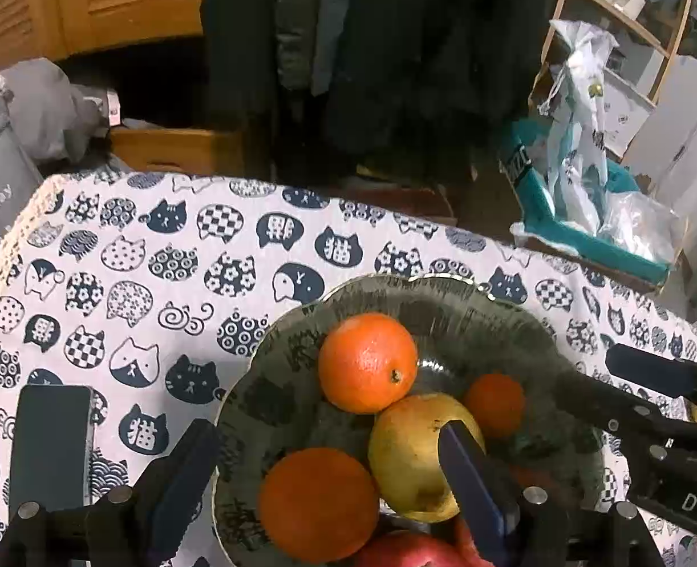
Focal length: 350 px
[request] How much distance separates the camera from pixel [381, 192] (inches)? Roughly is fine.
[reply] about 28 inches
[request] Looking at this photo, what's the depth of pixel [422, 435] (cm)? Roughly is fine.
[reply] about 16 centimetres
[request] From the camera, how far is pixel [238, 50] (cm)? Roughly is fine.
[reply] about 38 centimetres
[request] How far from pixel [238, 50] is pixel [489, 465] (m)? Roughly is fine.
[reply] about 0.51 metres
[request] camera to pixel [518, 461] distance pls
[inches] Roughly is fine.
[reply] about 8 inches
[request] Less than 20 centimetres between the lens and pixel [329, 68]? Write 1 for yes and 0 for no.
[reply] 0
